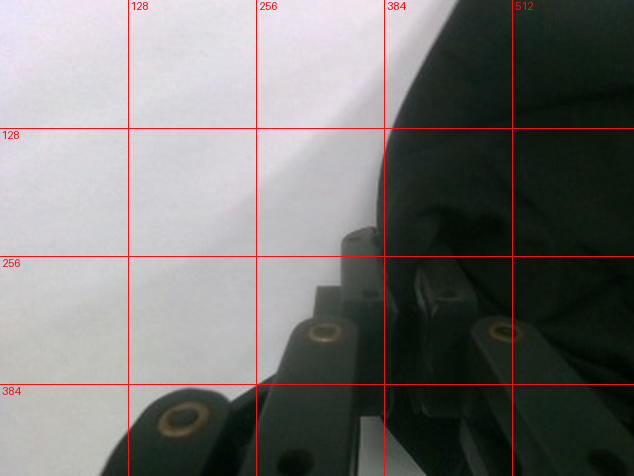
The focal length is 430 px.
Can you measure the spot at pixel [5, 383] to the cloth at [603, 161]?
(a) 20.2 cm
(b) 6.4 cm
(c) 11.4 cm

(a) 20.2 cm

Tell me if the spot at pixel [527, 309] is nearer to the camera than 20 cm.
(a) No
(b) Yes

(b) Yes

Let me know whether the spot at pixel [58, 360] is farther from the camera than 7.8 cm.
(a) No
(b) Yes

(b) Yes

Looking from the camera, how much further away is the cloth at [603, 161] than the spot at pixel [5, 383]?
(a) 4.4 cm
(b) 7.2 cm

(a) 4.4 cm

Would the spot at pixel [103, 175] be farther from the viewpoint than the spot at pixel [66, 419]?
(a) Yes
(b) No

(a) Yes

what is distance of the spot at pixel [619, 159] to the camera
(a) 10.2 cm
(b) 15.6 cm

(b) 15.6 cm

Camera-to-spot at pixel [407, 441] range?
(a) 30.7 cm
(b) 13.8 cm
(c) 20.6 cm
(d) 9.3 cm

(d) 9.3 cm

